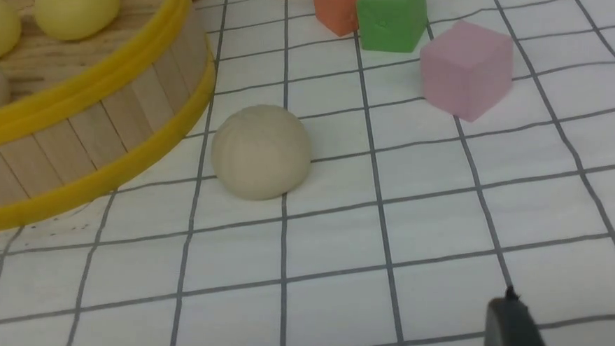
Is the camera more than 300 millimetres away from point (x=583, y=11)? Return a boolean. true
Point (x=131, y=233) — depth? 328 millimetres
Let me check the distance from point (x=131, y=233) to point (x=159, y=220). 16 millimetres
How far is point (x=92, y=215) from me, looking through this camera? 348 millimetres
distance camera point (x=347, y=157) 340 millimetres
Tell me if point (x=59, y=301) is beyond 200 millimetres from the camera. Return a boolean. true
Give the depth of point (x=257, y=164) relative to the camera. 320 millimetres
